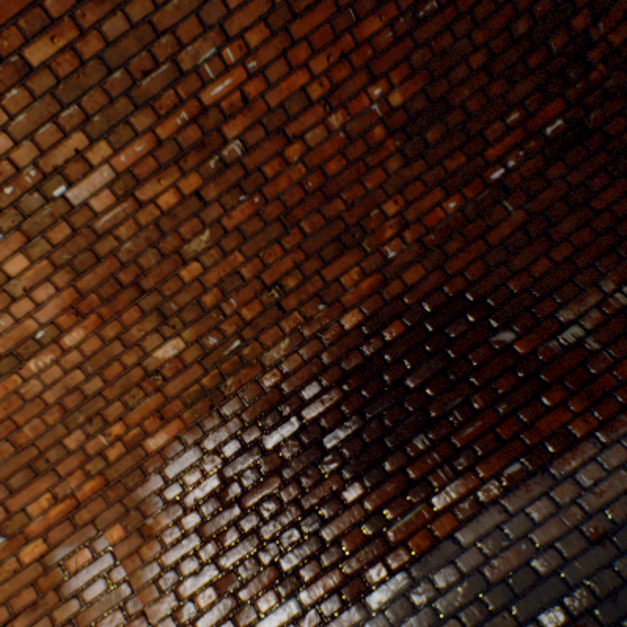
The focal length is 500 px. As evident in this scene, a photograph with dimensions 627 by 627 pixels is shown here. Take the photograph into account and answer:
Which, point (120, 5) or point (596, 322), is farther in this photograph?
point (596, 322)

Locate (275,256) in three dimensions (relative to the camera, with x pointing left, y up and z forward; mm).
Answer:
(221, 311, 2776)

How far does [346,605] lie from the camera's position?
2492 mm

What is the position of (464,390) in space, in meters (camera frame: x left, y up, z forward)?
(-0.78, -0.41, 2.74)

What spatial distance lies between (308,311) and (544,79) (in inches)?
71.3

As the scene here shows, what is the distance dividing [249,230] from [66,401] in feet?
4.55

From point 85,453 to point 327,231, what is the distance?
1.84 metres

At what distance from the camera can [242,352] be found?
2.79 meters

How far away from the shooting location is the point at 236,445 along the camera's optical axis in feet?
9.02

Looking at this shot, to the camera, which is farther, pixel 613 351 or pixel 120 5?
pixel 613 351

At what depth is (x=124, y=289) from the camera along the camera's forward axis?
2.62 metres

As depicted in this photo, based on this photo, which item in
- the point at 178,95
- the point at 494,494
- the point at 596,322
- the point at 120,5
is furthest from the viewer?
the point at 596,322

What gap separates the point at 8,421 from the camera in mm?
2601

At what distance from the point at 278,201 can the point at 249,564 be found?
194 cm

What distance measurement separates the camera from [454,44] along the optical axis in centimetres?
279

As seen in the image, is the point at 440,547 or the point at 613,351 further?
the point at 613,351

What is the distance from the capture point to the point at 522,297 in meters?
2.85

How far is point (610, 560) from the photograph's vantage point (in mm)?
2414

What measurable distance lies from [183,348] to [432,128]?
183 cm

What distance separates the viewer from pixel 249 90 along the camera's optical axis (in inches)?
99.1

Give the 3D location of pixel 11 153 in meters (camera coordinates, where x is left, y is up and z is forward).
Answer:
(1.39, 0.73, 2.18)

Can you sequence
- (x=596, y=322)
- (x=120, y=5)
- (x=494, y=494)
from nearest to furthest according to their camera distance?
1. (x=120, y=5)
2. (x=494, y=494)
3. (x=596, y=322)

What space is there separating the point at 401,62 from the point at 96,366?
2.31 metres
